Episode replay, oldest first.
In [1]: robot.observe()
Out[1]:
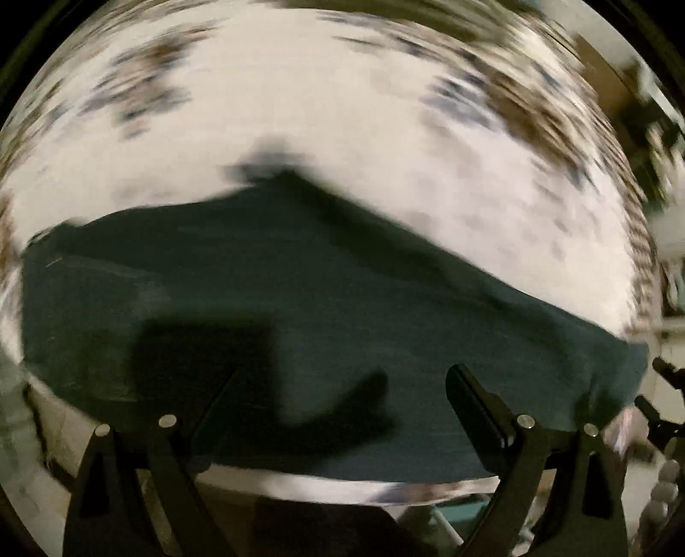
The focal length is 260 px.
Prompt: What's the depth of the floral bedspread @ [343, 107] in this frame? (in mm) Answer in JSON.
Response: {"estimate_mm": 164}

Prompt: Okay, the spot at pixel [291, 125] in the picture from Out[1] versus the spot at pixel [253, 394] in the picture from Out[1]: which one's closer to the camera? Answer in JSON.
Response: {"estimate": "spot at pixel [253, 394] in the picture from Out[1]"}

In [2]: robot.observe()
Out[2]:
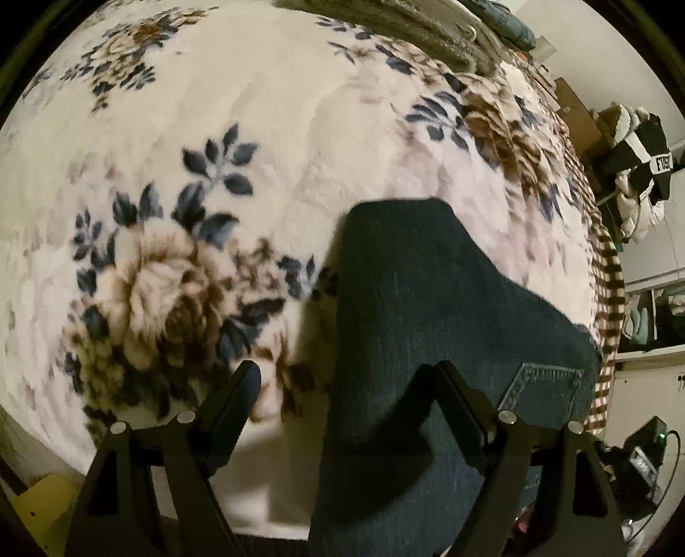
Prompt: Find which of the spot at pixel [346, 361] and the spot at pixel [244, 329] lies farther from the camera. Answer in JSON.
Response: {"estimate": "spot at pixel [244, 329]"}

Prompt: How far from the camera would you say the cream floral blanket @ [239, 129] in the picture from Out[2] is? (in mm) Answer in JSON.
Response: {"estimate_mm": 132}

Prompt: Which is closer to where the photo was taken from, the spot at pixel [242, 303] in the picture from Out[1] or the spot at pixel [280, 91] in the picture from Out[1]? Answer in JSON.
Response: {"estimate": "spot at pixel [242, 303] in the picture from Out[1]"}

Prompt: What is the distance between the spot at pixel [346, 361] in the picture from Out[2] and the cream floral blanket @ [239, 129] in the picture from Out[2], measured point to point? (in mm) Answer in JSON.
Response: {"estimate_mm": 152}

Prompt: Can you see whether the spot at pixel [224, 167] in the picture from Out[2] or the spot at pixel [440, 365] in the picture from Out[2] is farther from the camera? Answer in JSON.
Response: {"estimate": "spot at pixel [224, 167] in the picture from Out[2]"}

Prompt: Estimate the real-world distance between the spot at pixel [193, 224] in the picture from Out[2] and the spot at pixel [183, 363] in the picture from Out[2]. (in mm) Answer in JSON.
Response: {"estimate_mm": 81}

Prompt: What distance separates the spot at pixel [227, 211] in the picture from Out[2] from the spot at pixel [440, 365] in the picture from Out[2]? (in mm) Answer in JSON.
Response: {"estimate_mm": 138}

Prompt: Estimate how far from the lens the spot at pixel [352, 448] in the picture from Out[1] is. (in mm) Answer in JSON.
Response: {"estimate_mm": 123}

